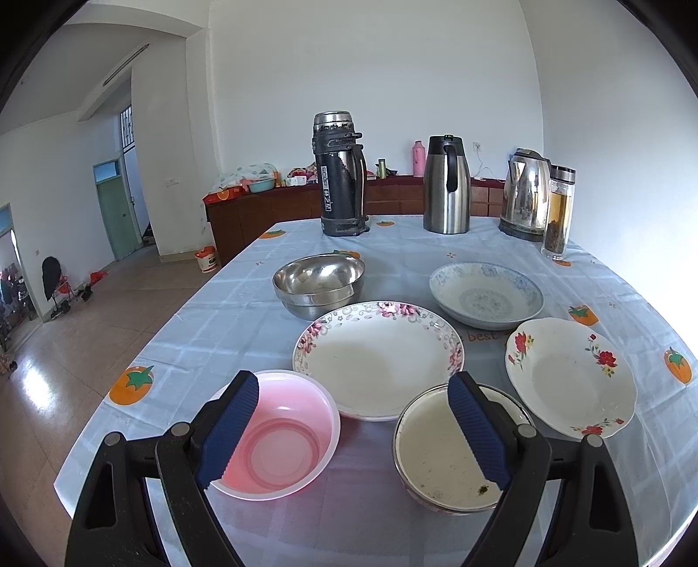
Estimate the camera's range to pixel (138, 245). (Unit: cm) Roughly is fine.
452
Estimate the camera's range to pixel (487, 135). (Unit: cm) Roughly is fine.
204
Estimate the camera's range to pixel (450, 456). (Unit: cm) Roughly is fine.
18
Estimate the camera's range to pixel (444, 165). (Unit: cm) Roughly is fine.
57
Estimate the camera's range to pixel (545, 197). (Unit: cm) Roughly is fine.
55
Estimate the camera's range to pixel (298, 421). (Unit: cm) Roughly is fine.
22
